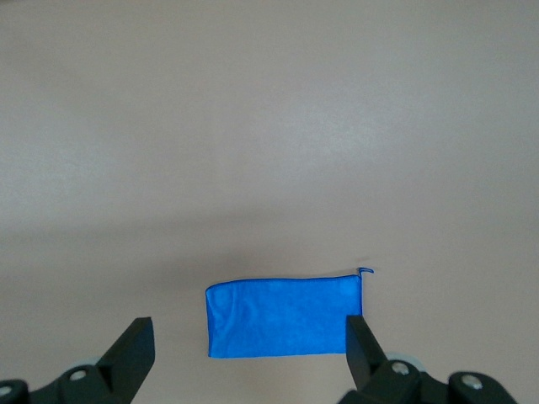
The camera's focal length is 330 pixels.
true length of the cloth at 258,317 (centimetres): 29.2
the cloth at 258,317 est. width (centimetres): 15.1
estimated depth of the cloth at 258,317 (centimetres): 61.6
